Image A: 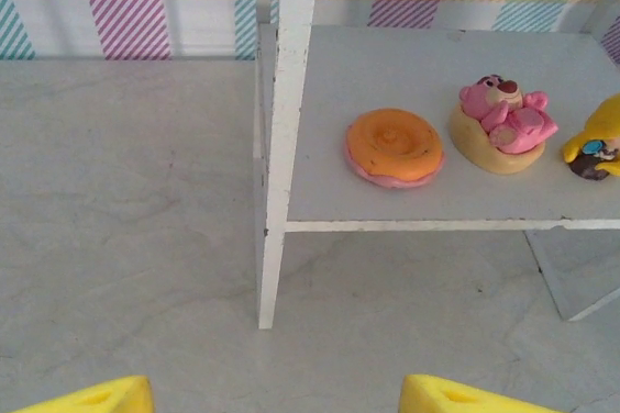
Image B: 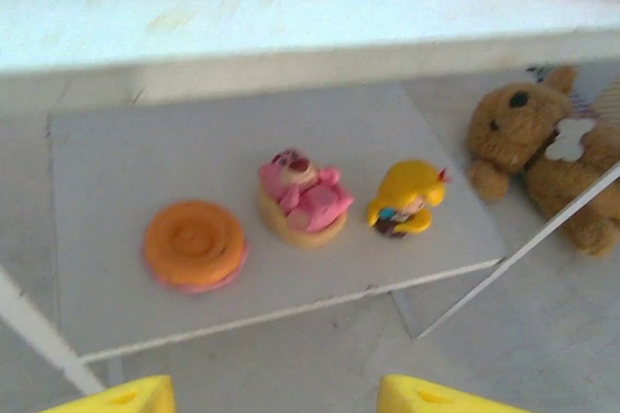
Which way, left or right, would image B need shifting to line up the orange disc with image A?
Right

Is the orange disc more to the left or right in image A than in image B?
Right

